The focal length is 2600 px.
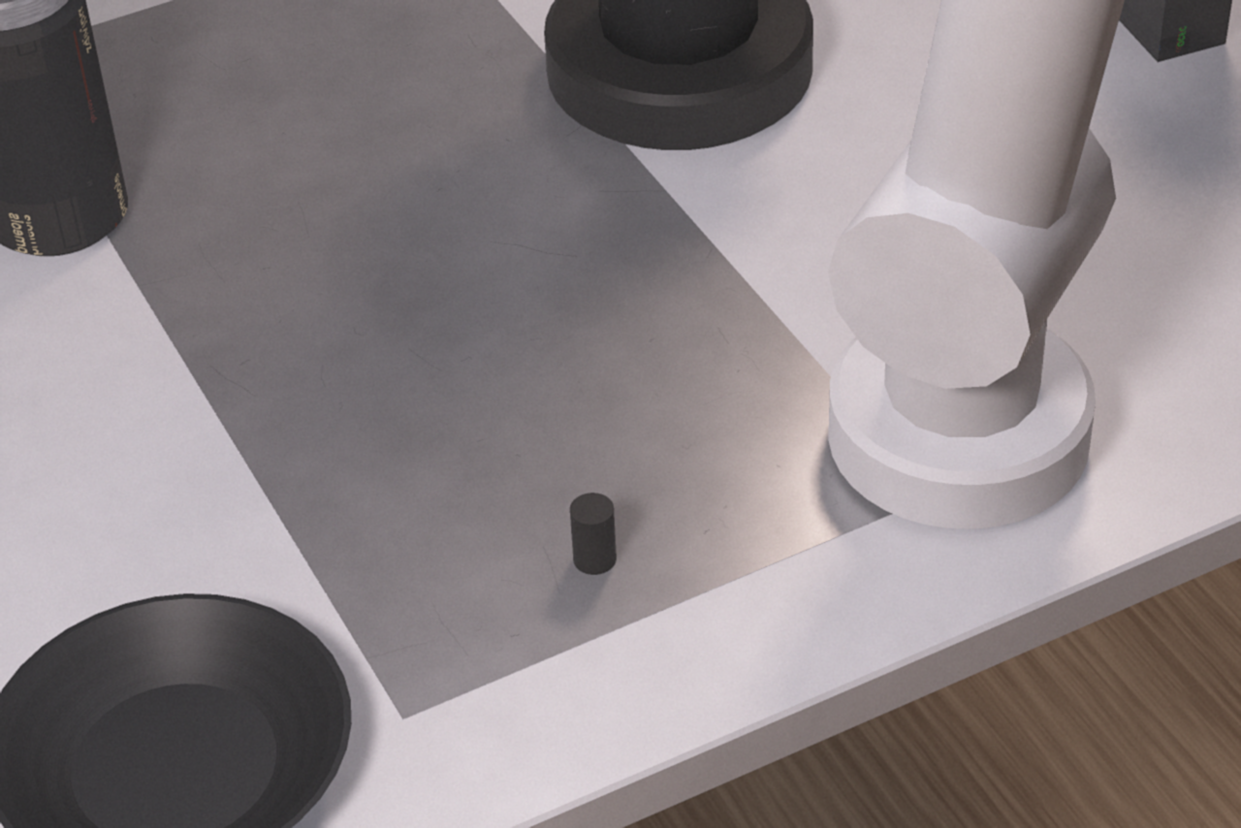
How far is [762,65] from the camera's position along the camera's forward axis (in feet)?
4.319

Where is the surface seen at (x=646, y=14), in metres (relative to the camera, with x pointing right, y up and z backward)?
(0.013, 0.200, -1.302)

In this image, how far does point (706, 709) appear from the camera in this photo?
41.68 inches

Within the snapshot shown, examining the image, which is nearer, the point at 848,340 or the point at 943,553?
the point at 943,553

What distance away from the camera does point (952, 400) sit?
1.102 meters

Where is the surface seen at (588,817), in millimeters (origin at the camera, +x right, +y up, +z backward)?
(-13, -161, -1036)

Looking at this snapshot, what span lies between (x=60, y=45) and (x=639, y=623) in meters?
0.387

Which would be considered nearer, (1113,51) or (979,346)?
(979,346)

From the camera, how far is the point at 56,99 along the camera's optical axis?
121.6 cm

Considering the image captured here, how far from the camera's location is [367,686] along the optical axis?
107.4 centimetres

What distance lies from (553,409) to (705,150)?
20.3 cm

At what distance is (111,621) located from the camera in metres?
1.076

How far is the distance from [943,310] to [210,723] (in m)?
0.341

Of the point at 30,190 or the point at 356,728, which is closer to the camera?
the point at 356,728

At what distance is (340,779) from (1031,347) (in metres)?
0.338

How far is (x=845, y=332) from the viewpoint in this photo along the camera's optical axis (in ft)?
4.007

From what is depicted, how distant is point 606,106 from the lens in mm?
1314
